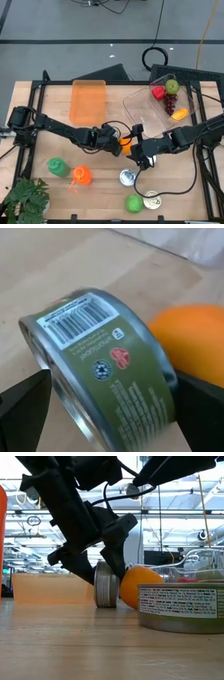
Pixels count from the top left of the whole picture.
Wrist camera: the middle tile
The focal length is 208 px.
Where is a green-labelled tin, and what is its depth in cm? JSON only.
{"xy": [98, 365], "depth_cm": 7.4}
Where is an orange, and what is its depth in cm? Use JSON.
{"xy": [213, 350], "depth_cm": 10.6}
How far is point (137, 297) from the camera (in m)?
0.178
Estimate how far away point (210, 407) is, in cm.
7.1
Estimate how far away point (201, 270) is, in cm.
19.9
